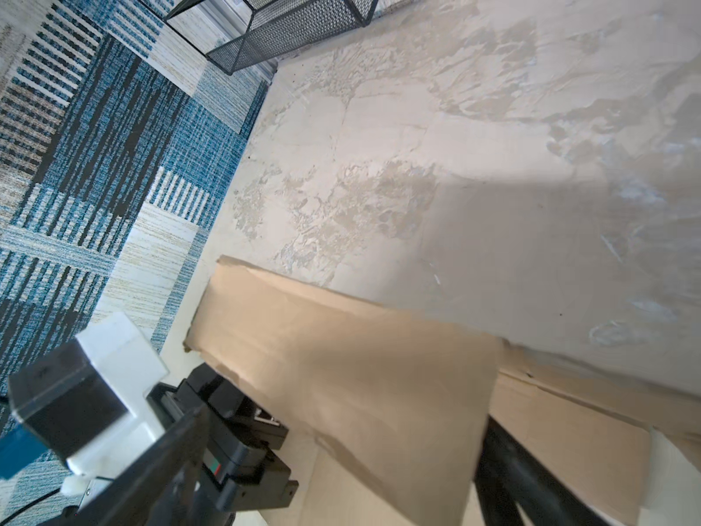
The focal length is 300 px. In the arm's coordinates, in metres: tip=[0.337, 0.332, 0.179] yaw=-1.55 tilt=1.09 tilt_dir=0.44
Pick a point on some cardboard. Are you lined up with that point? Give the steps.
Cardboard: pixel (374, 378)
Where the gripper would land, going straight down: (337, 428)
Offset right in the picture: about 0.014 m
Offset up in the picture: about 0.013 m
Picture right, in the arm's axes = (cos(yaw), sin(yaw)) = (cos(-1.55), sin(-1.55)) = (0.021, -1.000)
Picture up, in the arm's axes = (-sin(yaw), cos(yaw)) = (1.000, 0.021)
Move = offset right * picture right + offset up * picture up = 0.014 * (0.021, -1.000) + 0.013 * (1.000, 0.021) = (0.013, -0.014) m
New position = tip + move = (0.337, 0.332) + (0.013, -0.014) = (0.350, 0.318) m
Length of the move = sqrt(0.013^2 + (-0.014)^2) = 0.019 m
Lined up (within 0.02 m)? 0.019 < 0.02, so yes
